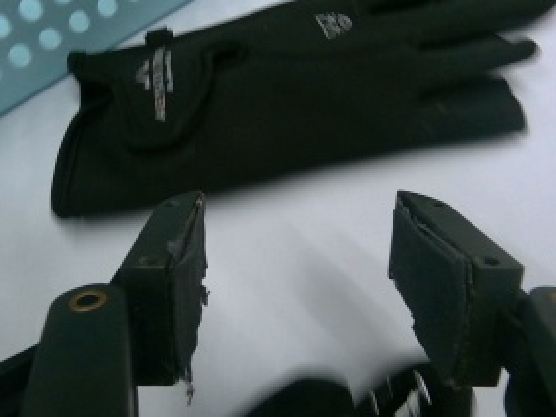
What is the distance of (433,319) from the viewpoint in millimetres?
83

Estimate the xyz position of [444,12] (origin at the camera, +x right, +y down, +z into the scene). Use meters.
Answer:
(0.071, -0.084, 0.183)

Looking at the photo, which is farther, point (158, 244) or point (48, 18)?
point (48, 18)

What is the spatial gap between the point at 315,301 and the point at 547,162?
0.10 m

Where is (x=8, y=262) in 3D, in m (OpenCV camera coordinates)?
(-0.102, 0.020, 0.157)

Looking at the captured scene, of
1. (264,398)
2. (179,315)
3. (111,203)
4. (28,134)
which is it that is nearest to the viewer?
(179,315)

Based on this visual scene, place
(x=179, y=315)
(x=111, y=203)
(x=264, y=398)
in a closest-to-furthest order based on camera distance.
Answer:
(x=179, y=315) → (x=264, y=398) → (x=111, y=203)

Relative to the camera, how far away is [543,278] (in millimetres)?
142

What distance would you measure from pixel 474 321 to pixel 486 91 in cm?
12.7

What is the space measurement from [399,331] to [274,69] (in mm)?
105

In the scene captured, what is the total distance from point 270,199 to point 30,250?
93 millimetres

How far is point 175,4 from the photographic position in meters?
0.21

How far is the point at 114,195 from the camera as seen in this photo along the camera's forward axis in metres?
0.16

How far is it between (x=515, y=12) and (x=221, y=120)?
137mm

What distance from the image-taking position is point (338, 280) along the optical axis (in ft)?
0.48

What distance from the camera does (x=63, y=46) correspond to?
0.620ft

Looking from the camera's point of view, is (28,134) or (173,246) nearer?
(173,246)

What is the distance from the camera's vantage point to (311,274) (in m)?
0.15

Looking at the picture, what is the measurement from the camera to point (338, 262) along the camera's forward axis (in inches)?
5.87

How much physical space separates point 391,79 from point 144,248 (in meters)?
0.13

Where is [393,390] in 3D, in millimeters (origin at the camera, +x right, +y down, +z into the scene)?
(34, 53, 127)

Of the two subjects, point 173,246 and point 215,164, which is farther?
point 215,164

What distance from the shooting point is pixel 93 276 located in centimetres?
15.3
